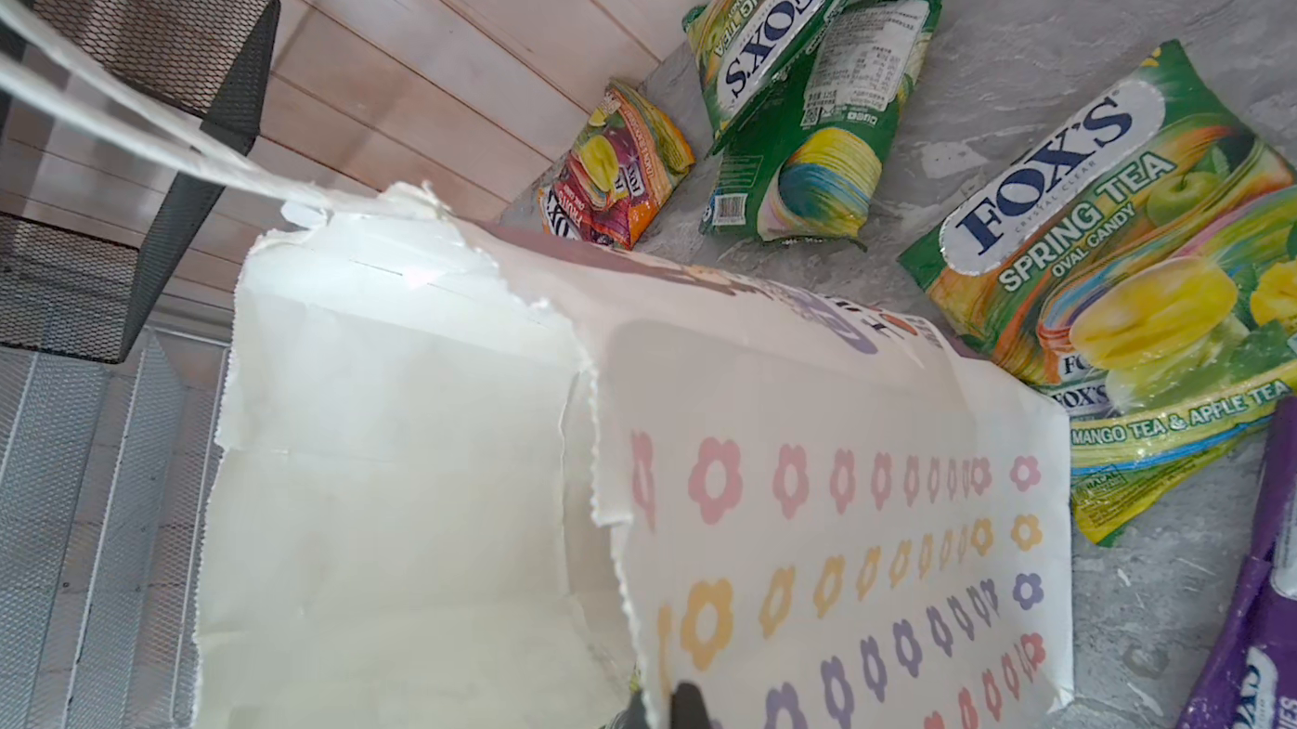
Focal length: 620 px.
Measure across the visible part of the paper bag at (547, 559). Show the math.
True size ≈ 29.2 cm
Opposite edges: (203, 559), (1069, 559)
Size in the image = 1069 - 203 = 866 px
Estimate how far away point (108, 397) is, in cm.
62.0
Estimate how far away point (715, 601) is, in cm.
9.4
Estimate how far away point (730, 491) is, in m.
0.100
